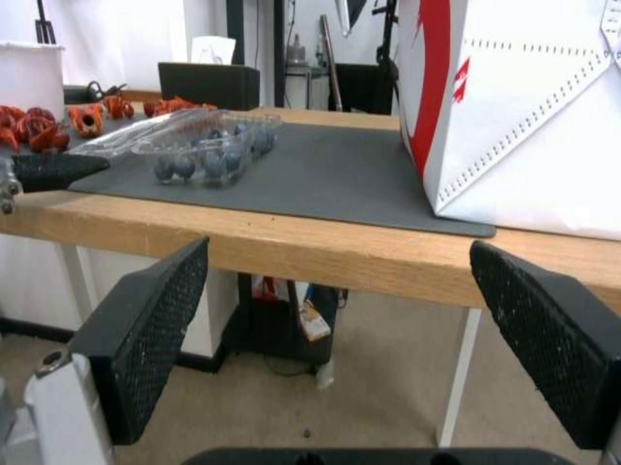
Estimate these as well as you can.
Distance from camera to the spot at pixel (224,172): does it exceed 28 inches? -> no
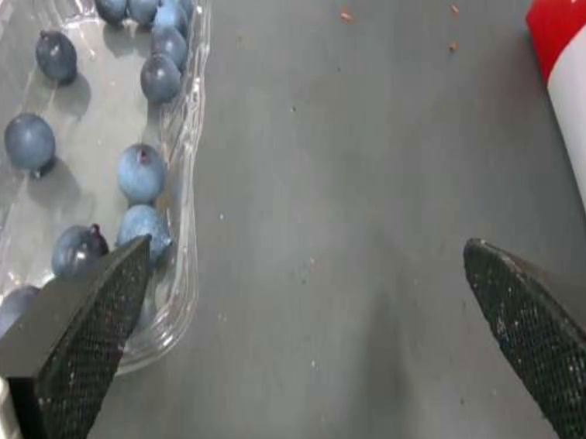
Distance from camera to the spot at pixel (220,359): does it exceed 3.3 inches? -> yes
